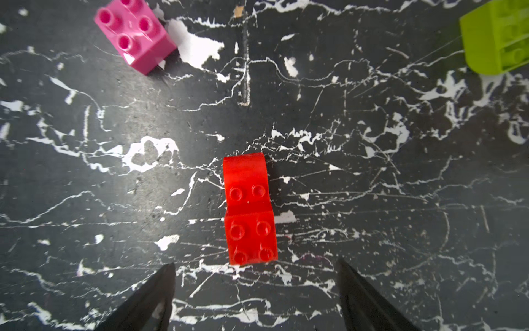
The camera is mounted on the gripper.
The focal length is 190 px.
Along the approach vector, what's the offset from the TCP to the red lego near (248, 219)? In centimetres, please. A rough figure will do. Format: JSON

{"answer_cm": 3}

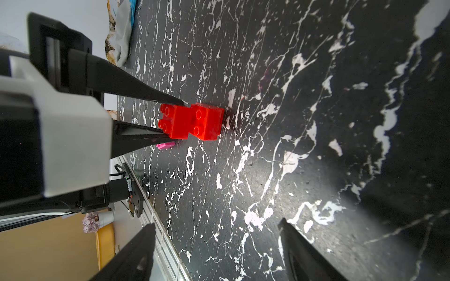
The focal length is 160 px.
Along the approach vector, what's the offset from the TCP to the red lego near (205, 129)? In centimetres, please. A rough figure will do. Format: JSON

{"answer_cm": 9}

